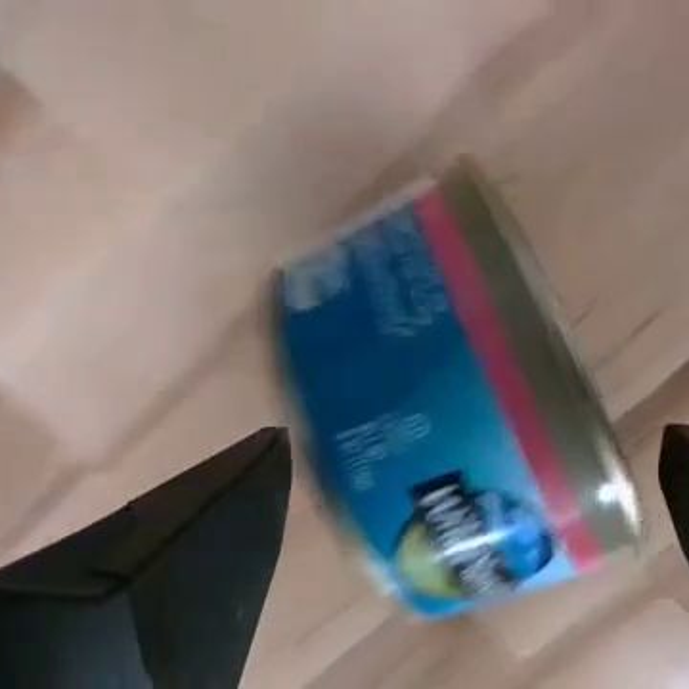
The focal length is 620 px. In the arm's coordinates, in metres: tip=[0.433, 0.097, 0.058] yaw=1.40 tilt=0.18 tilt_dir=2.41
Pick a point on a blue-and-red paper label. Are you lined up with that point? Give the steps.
Blue-and-red paper label: pixel (443, 414)
Going straight down, the gripper lands at: (486, 451)
Error right in the picture ~ -0.009 m
Error up in the picture ~ 0.012 m
Picture right, in the arm's axes = (cos(yaw), sin(yaw)) = (cos(1.40), sin(1.40)) = (0.170, 0.985)
Picture up, in the arm's axes = (-sin(yaw), cos(yaw)) = (-0.985, 0.170)
Move = error right * picture right + error up * picture up = -0.009 * (0.170, 0.985) + 0.012 * (-0.985, 0.170) = (-0.013, -0.007) m
New position = tip + move = (0.433, 0.097) + (-0.013, -0.007) = (0.420, 0.090) m
Length of the move = sqrt((-0.013)**2 + (-0.007)**2) = 0.015 m
Lined up (within 0.02 m)? 0.015 < 0.02, so yes
